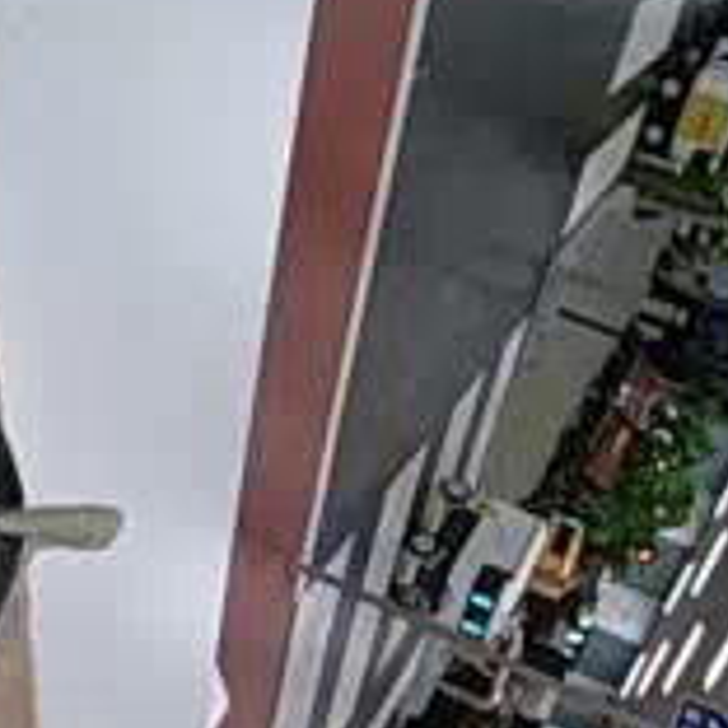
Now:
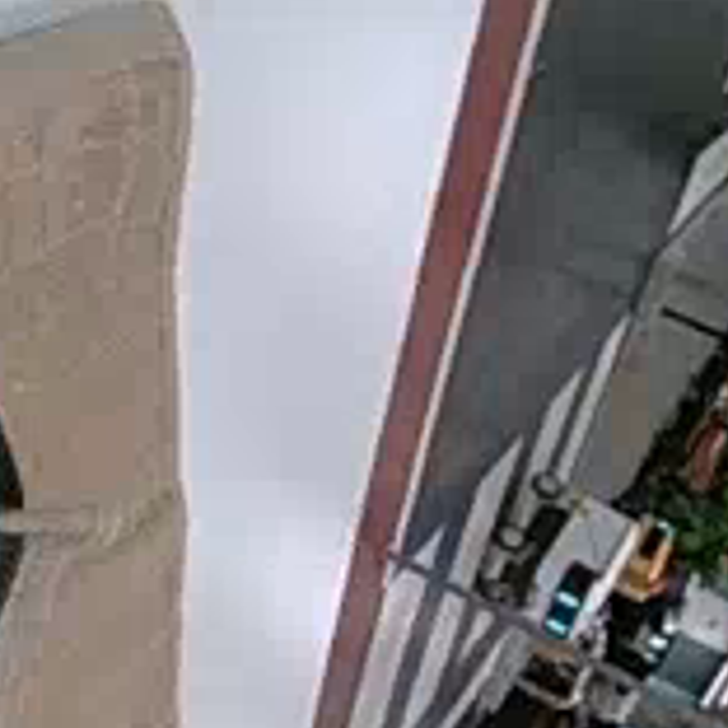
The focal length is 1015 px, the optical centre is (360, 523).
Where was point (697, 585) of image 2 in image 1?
[609, 580]
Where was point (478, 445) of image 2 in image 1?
[383, 451]
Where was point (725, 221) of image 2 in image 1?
[616, 223]
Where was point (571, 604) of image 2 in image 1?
[485, 605]
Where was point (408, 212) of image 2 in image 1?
[253, 208]
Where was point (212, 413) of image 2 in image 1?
[40, 427]
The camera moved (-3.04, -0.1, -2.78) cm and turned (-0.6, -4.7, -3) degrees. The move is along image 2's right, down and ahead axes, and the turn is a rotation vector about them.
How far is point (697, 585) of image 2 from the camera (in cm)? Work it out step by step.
In image 1: (609, 580)
Lens distortion: small
With the camera's turn undone = (609, 580) rotated by (0.6, 4.7, 3) degrees = (696, 586)
Disparity in x = 696 − 697 = -1 px, too small to triangulate
Depth ≈ 1147.8 cm
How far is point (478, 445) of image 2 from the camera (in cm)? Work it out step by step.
In image 1: (383, 451)
Lens distortion: small
With the camera's turn undone = (383, 451) rotated by (0.6, 4.7, 3) degrees = (471, 443)
Disparity in x = 471 − 478 = -7 px, too small to triangulate
Depth ≈ 456.6 cm
